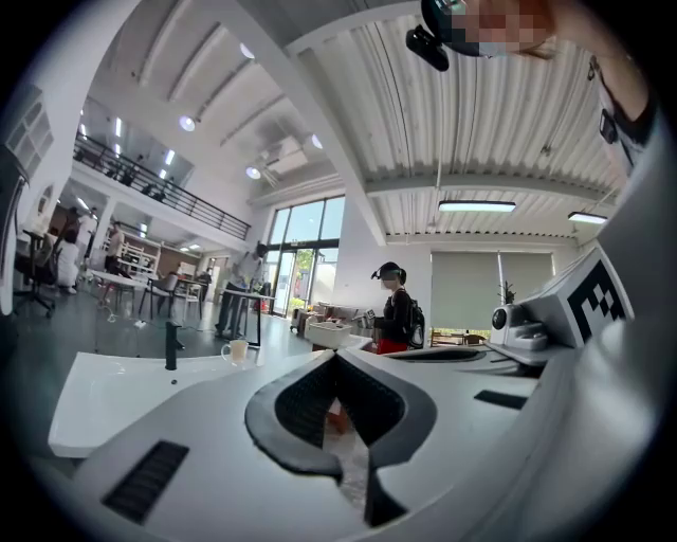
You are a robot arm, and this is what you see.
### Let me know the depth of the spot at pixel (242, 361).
615 millimetres.

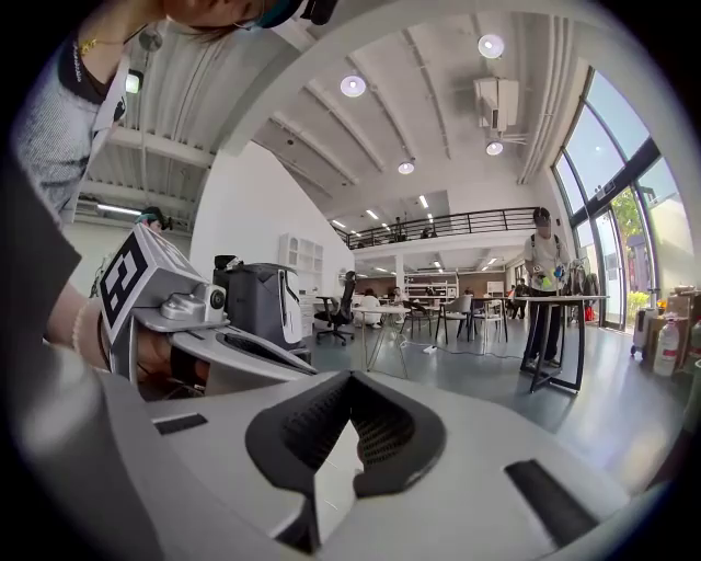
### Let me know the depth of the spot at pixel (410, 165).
4336 millimetres.

